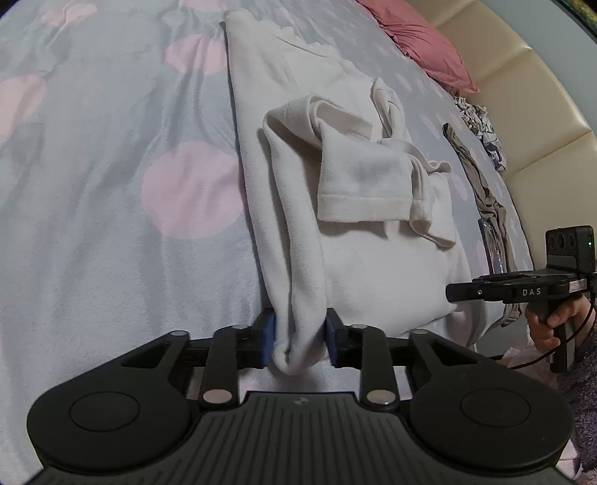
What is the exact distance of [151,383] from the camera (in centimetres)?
6.1

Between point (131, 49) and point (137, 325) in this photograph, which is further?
point (131, 49)

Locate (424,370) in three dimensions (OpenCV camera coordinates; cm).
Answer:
(3.7, 3.7, 7.2)

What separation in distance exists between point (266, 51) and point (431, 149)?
373 millimetres

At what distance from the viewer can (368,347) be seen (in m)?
0.09

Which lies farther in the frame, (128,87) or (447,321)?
(447,321)

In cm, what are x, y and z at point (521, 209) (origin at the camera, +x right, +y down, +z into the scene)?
(93.3, -16.7, 89.5)

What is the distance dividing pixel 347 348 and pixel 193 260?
9.9 cm

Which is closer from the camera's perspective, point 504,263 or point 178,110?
point 178,110

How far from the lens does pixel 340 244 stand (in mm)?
179

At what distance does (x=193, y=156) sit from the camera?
175 mm

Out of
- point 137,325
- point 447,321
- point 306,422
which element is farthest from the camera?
point 447,321

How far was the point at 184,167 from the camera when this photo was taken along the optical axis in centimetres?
16.8

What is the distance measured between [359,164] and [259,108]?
3.79 inches

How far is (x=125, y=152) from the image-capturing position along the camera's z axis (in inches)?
5.75

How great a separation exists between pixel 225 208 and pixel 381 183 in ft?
0.35

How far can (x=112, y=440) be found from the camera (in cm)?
3.8

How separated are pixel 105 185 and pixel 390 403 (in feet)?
0.57

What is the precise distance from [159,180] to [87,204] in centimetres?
4.9

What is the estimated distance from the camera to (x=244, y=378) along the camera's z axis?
0.14 m

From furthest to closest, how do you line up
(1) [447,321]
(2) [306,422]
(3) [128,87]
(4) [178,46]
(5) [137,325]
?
(1) [447,321] > (4) [178,46] > (3) [128,87] > (5) [137,325] > (2) [306,422]

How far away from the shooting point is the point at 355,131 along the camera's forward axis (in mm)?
198

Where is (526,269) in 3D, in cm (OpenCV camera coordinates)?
(78.0, 7.0, 72.3)
